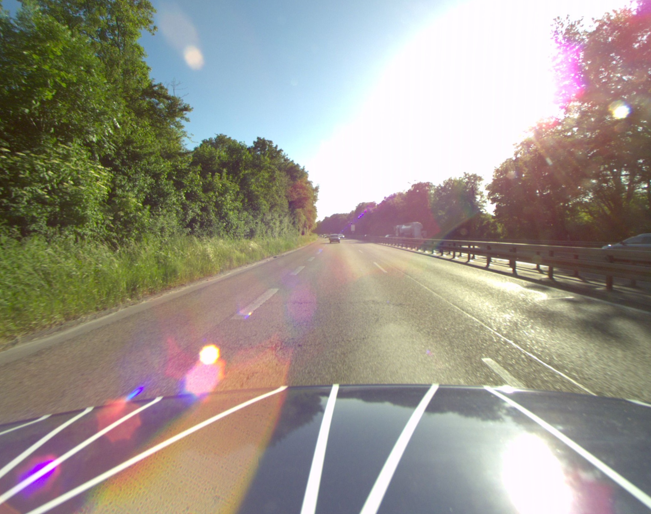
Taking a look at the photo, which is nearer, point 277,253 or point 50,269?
point 50,269

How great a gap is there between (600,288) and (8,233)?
15677mm

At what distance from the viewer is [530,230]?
114 feet

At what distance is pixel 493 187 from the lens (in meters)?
41.8

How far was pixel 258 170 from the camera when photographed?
88.9 feet

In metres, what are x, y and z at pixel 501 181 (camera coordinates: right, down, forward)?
(24.60, -10.60, 39.55)

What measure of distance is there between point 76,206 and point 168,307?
4.80m

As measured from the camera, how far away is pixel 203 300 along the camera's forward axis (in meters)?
8.08

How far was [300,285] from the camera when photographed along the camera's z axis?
31.9 feet

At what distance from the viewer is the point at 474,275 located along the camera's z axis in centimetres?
1029

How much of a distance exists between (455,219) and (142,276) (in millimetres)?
51177

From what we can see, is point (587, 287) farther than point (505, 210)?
No

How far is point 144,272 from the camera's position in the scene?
8.37m

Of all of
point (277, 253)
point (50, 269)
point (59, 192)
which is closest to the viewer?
point (50, 269)

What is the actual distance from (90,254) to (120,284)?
239cm

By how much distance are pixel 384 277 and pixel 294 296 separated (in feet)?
12.9

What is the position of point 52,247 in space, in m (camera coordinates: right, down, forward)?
(-7.38, -0.28, 8.27)

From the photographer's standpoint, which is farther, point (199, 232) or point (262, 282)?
point (199, 232)

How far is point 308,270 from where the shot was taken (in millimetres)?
13462

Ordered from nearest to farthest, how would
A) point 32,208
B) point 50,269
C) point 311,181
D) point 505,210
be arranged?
point 50,269, point 32,208, point 505,210, point 311,181

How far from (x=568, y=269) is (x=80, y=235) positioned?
14179 mm

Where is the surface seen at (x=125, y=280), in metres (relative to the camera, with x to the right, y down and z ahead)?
(-4.90, 0.56, 7.51)

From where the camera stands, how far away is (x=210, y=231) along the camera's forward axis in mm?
18820
